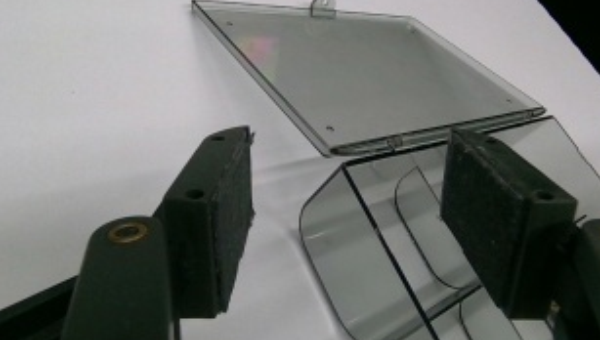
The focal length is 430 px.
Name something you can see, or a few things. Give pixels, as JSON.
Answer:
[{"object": "lid", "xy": [366, 75]}]

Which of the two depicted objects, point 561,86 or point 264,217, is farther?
point 561,86

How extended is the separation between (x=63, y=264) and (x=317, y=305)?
0.090 m

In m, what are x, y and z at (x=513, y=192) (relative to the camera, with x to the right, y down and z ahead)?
(0.033, 0.003, 0.064)

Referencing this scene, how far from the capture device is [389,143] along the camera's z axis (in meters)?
0.164

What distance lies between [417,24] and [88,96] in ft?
0.808

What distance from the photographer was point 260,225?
0.174m

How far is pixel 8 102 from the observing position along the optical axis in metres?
0.153

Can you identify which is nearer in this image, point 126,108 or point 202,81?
point 126,108

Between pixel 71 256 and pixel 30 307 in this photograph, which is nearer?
pixel 30 307

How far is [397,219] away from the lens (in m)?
0.208

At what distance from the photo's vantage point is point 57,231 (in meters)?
0.140

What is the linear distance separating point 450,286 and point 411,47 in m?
0.172

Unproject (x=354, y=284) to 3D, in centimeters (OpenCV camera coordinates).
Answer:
(2.0, 4.1, 15.4)

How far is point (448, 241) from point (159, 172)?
14.5cm

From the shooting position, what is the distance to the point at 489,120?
8.44 inches

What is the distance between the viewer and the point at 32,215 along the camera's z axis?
13.9 cm

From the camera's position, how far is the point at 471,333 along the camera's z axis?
193 mm
